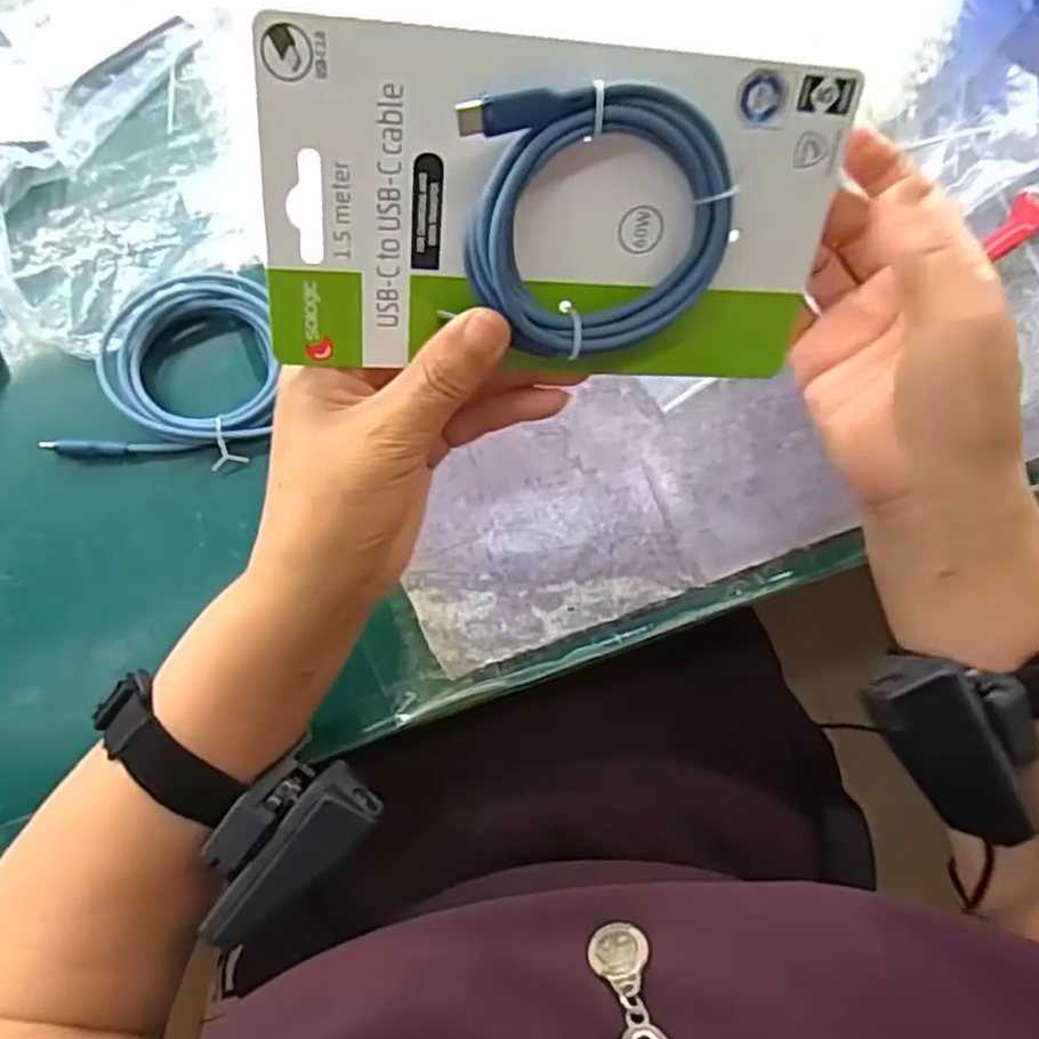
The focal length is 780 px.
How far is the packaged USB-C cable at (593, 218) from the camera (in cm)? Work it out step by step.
Edge pixels: (260, 175), (823, 233)
Actual size ≈ 17.6 cm
Size in the image = √((823 - 260)² + (233 - 175)²) = 566 px
Distance = focal length × actual size / size in the image = 780 × 17.6 / 566 = 24.3 cm
